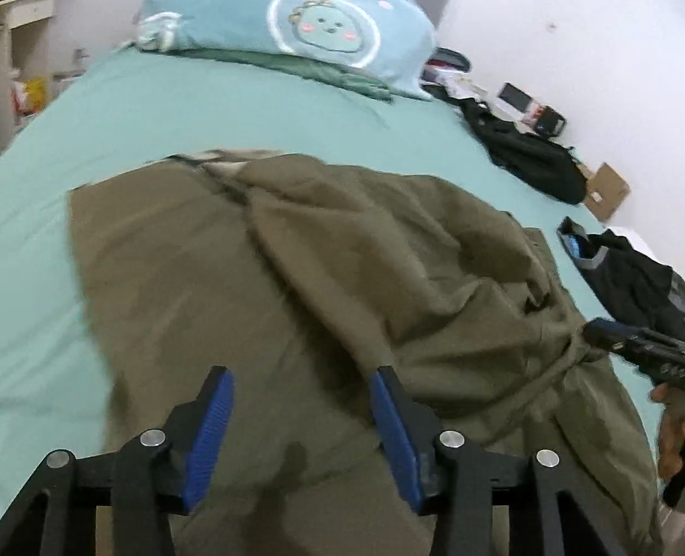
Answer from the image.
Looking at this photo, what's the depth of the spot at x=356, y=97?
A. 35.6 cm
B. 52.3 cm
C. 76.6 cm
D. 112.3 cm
C.

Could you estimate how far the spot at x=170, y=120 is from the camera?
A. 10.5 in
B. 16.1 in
B.

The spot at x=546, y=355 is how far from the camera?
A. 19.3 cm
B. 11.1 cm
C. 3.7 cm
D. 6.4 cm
A.

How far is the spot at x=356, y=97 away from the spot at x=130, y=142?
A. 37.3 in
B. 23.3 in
B.

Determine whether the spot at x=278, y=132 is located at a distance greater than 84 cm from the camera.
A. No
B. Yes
A.

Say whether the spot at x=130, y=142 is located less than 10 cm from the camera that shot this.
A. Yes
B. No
B.

